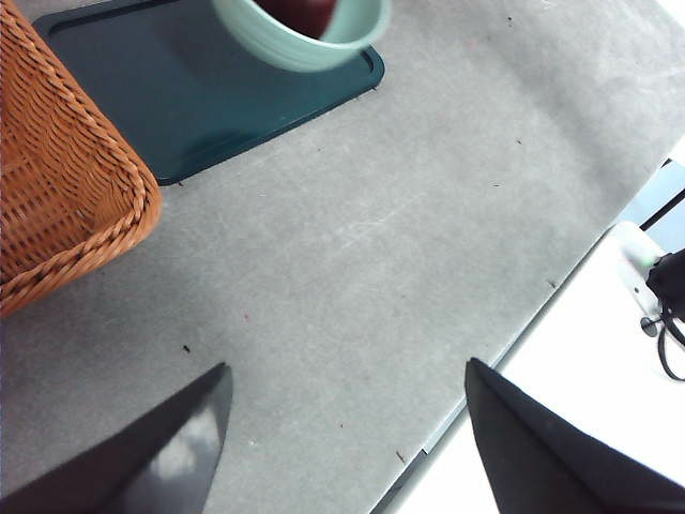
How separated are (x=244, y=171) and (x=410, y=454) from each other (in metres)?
0.24

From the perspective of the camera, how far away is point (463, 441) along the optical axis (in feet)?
1.15

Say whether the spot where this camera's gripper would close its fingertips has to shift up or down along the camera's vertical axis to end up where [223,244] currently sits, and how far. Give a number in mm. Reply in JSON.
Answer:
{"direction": "up", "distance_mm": 39}

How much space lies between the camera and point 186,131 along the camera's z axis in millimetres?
370

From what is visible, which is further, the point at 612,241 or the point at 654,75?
the point at 654,75

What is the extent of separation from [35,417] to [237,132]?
0.24 m

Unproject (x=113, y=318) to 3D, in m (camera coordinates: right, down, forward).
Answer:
(-0.146, 0.038, 0.302)

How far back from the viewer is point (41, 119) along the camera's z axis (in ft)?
0.98

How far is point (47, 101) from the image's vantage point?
0.951ft

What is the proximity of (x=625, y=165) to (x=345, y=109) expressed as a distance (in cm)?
34.5

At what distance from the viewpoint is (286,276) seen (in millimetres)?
355

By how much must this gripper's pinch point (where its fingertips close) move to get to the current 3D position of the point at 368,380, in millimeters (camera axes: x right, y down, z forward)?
(12, 58, 222)

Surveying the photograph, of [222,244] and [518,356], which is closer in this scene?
[222,244]

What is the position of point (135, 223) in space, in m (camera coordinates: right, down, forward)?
(-0.118, -0.019, 0.267)

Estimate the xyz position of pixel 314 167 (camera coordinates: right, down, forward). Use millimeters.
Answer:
(-30, -75, 404)

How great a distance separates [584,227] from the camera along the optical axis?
495 mm

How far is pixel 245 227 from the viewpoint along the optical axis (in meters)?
0.36

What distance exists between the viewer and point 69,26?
1.209 feet

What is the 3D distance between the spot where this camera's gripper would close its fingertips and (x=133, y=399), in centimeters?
21.6

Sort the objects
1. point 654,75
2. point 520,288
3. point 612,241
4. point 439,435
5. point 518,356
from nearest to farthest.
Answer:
point 439,435, point 518,356, point 520,288, point 612,241, point 654,75

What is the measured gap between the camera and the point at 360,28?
370 millimetres

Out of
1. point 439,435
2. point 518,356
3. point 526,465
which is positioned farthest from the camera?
point 518,356

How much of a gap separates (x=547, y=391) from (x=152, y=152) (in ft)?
1.17

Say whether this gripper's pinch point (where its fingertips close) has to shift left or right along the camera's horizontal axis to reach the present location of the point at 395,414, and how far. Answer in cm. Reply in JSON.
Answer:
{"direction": "right", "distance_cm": 3.0}

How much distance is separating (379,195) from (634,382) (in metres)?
0.28

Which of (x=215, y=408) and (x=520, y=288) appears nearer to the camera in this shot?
(x=215, y=408)

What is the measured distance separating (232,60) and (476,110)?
0.25 metres
